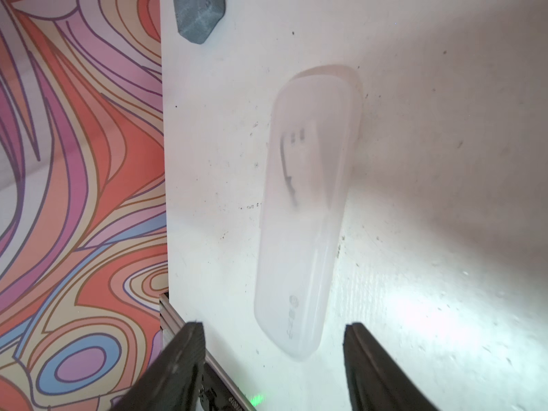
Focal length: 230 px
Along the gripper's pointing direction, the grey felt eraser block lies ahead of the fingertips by 10.2 inches.
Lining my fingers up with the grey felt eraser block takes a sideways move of 3.6 inches to the left.
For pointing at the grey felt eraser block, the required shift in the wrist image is up.
